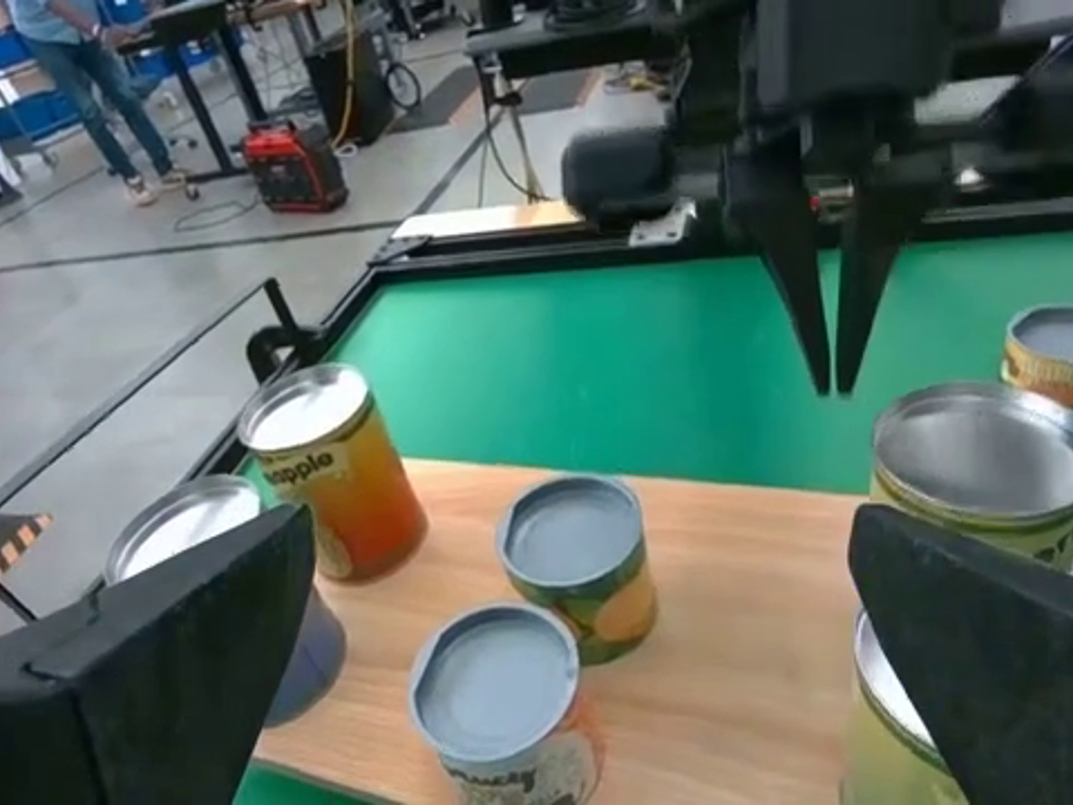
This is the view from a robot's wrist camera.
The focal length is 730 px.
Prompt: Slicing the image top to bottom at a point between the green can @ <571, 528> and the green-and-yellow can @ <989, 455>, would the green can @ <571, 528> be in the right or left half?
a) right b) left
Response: b) left

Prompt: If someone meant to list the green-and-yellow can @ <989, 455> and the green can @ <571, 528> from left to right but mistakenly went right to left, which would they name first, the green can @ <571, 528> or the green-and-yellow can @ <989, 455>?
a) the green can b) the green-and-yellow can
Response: b) the green-and-yellow can

